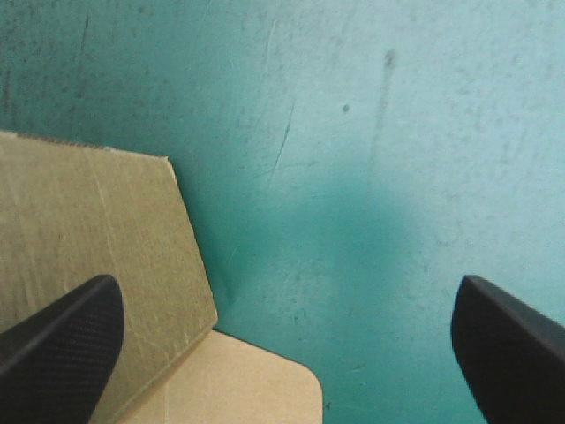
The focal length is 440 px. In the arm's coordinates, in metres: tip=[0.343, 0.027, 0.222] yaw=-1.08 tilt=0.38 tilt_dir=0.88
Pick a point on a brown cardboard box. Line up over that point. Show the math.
Brown cardboard box: at (195, 379)
Going straight down, the gripper lands at: (318, 241)
Gap right in the picture ≈ -0.076 m
Gap up in the picture ≈ -0.090 m
Picture right, in the arm's axes = (cos(yaw), sin(yaw)) = (cos(-1.08), sin(-1.08)) = (0.471, -0.882)
Picture up, in the arm's axes = (-sin(yaw), cos(yaw)) = (0.882, 0.471)
Move = gap right × picture right + gap up × picture up = -0.076 × (0.471, -0.882) + (-0.090) × (0.882, 0.471) = (-0.115, 0.025) m
New position = tip + move = (0.343, 0.027) + (-0.115, 0.025) = (0.228, 0.052) m
Distance to move = √((-0.115)² + 0.025²) = 0.118 m
Already lined up (within 0.02 m)? 0.118 ≥ 0.02, so no
